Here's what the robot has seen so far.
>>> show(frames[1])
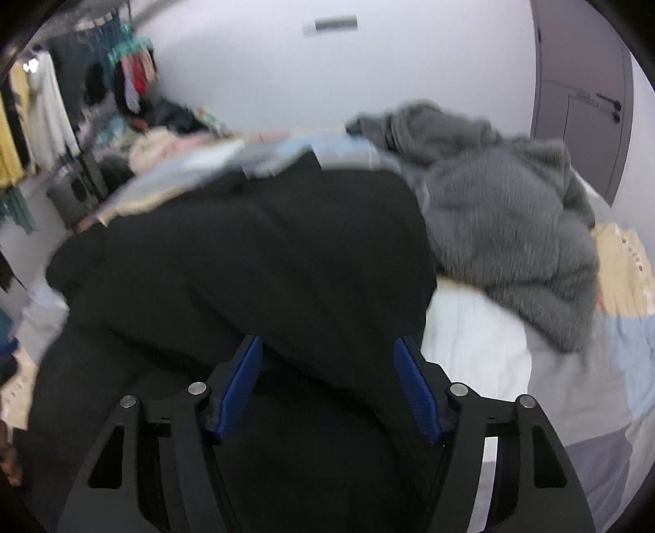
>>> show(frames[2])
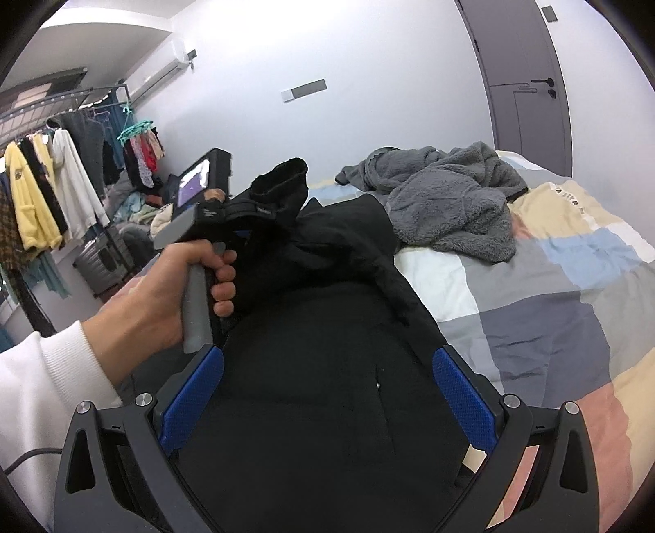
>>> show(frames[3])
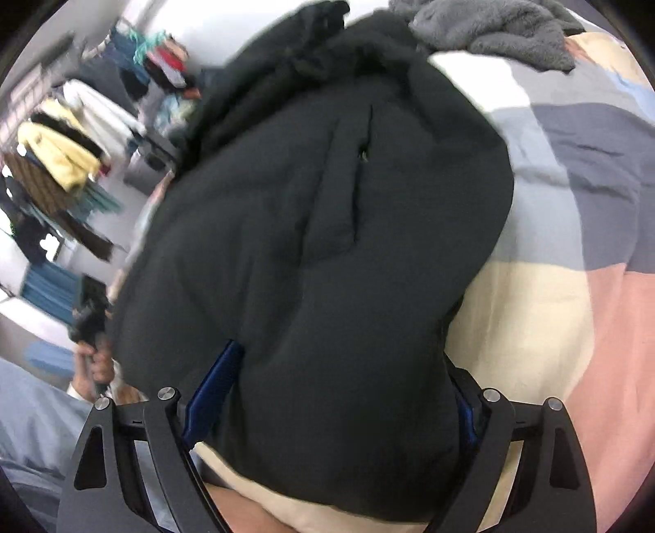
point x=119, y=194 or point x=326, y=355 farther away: Point x=119, y=194.
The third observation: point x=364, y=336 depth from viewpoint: 8.7 cm.
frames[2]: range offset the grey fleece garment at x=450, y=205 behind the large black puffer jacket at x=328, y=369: 15.1 cm.
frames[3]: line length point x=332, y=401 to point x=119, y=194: 256.5 cm.
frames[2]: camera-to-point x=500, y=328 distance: 24.2 cm.
